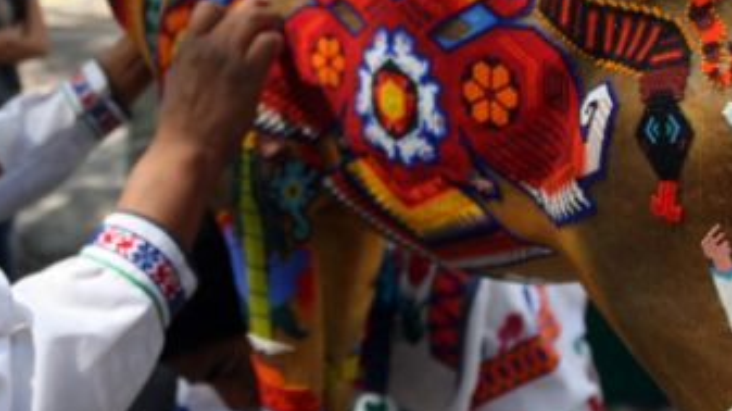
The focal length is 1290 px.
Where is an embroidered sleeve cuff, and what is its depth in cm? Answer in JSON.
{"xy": [144, 259], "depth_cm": 102.2}
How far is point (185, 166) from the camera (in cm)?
108.1
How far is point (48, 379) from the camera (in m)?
0.94
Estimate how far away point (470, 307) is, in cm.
146.2
